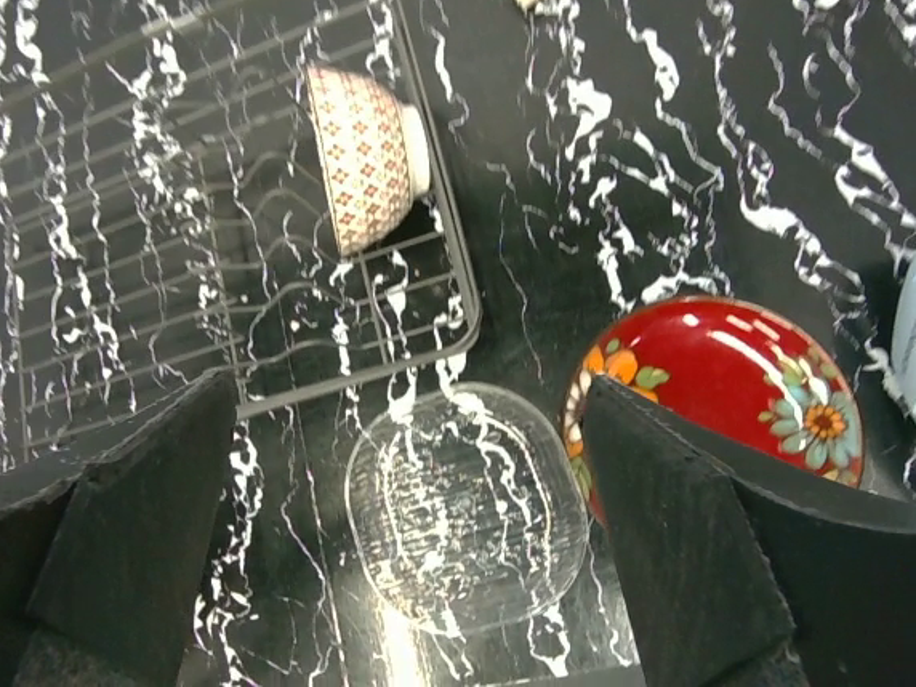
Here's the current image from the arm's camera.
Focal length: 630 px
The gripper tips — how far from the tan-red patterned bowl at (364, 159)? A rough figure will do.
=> 218 millimeters
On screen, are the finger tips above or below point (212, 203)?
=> below
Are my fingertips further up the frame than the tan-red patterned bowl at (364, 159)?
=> no
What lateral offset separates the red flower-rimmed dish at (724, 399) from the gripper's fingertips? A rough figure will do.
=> 188 millimeters to the right
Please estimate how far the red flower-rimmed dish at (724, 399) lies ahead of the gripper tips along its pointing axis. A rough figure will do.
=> 114 millimeters
